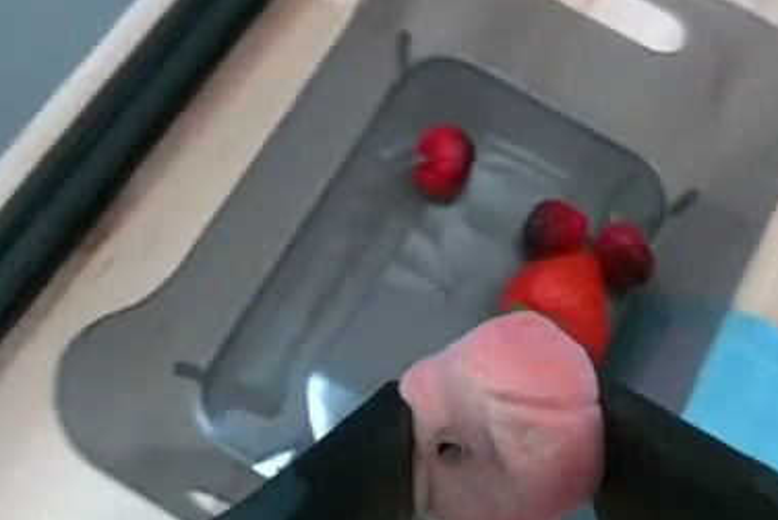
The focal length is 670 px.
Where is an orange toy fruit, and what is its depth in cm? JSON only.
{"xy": [555, 286], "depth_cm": 21.4}
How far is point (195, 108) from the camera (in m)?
0.26
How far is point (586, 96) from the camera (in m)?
0.26
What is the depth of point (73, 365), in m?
0.17
